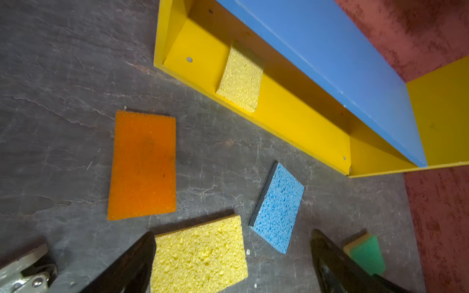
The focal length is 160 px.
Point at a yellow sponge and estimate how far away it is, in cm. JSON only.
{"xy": [199, 263], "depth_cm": 20.2}
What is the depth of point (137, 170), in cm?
18.9
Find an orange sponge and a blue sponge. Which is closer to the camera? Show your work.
Orange sponge: at (142, 193), depth ≈ 18.6 cm
Blue sponge: at (274, 217), depth ≈ 27.6 cm
Depths: 18.6 < 27.6
Answer: orange sponge
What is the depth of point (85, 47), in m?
0.214
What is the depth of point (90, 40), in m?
0.219
